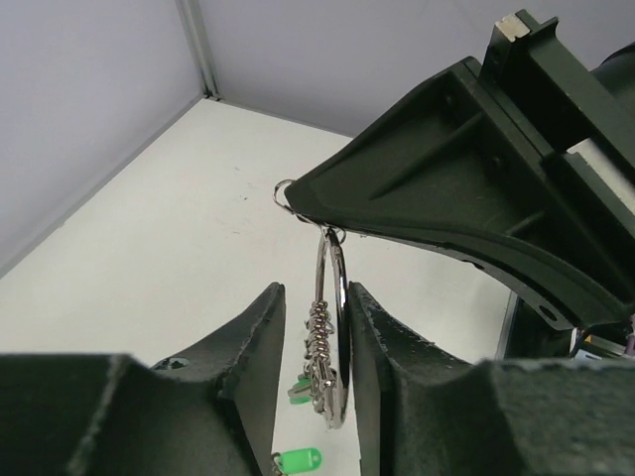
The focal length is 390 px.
Between the spot at <315, 449> and the spot at <192, 250>, what's the distance? Use cm. Digits only.
=> 34.2
hey which is further back, the spot at <427, 286> or the spot at <91, 145>
=> spot at <91, 145>
does the spot at <456, 25> exceed 30 centimetres in distance from the camera
=> yes
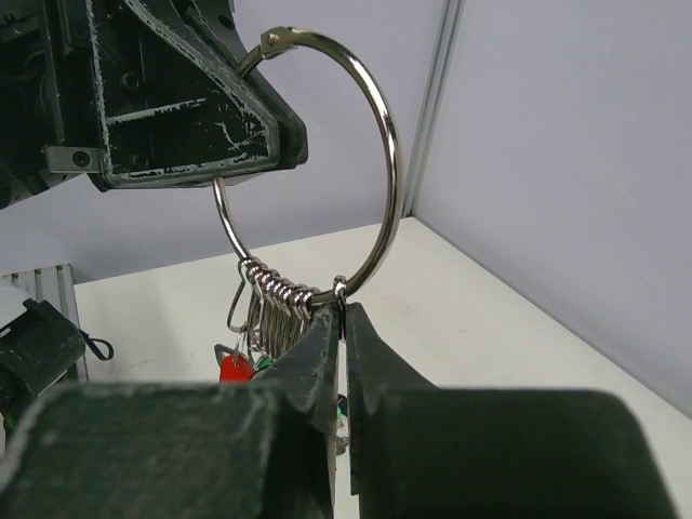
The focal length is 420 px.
Between the spot at <22, 262> and the spot at <91, 95>, what's the distance? Use cm. Digits only.
=> 65.1
hey which is further back, the spot at <190, 23> or the spot at <320, 263>
=> spot at <320, 263>
does the spot at <276, 103> exceed 30 centimetres in distance from the camera
=> no
